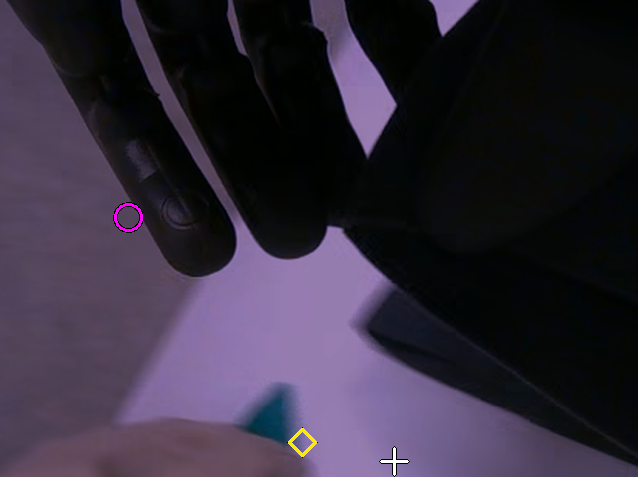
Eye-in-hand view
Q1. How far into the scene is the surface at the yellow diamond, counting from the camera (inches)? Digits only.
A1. 14

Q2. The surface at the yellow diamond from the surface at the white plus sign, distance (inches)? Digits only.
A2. 3

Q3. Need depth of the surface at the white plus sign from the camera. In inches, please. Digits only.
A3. 12

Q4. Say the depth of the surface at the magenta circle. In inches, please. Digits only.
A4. 26

